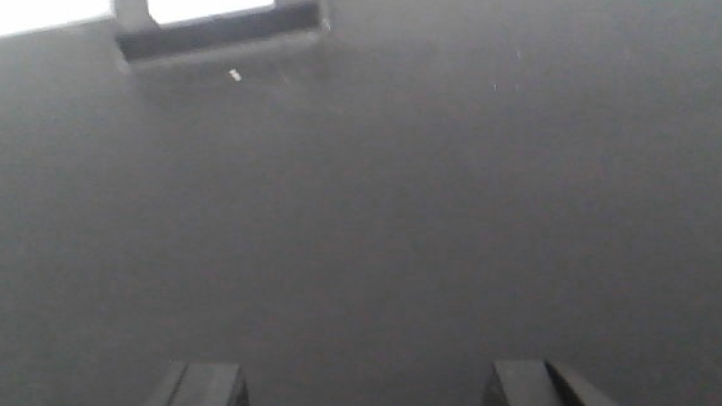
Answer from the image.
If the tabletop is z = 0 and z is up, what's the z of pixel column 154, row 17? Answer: 2.8 cm
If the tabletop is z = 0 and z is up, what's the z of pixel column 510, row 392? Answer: 13.2 cm
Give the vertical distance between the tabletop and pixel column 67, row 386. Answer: 0.0 cm
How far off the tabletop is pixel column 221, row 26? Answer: 1.5 cm
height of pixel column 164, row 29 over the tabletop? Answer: 2.1 cm
